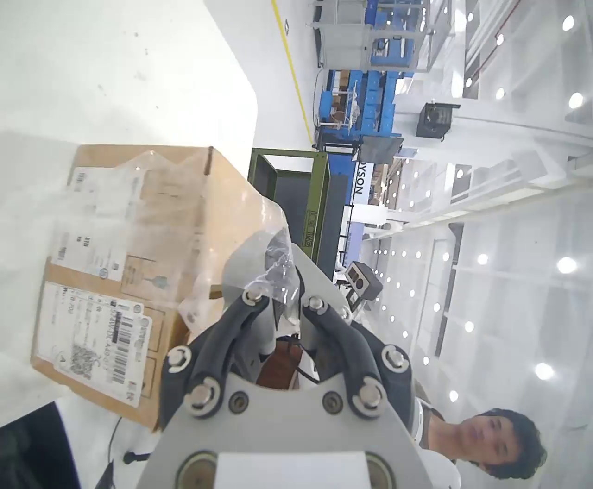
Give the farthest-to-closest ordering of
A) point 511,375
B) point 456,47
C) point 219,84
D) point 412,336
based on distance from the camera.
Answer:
point 412,336
point 456,47
point 511,375
point 219,84

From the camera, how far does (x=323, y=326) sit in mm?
83

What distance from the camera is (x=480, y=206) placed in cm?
459.4

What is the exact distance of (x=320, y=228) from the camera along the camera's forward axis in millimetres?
1293

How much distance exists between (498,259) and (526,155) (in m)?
1.987

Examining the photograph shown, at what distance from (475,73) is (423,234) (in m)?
3.787

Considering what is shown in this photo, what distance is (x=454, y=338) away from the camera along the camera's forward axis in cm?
471.3

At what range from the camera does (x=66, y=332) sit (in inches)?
7.48

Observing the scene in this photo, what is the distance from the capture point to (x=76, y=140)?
0.216 metres

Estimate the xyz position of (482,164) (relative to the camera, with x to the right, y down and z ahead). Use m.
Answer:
(4.089, -1.745, 4.427)

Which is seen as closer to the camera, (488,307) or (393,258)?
(488,307)

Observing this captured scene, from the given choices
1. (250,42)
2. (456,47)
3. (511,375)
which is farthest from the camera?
(456,47)

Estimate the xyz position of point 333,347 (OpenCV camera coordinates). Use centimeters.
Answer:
(1.6, 3.6, 7.9)

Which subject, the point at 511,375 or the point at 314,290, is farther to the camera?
the point at 511,375

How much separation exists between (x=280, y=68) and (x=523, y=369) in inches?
226.48

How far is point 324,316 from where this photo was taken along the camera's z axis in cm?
8.6

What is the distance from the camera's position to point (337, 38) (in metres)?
3.232

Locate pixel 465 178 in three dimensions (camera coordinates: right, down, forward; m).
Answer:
(4.133, -1.599, 4.979)

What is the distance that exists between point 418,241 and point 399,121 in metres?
3.253

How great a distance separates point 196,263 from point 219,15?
1893 millimetres

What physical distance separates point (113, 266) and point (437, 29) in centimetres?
492.6

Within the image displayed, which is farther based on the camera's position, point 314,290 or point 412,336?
point 412,336

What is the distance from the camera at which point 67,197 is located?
0.689ft
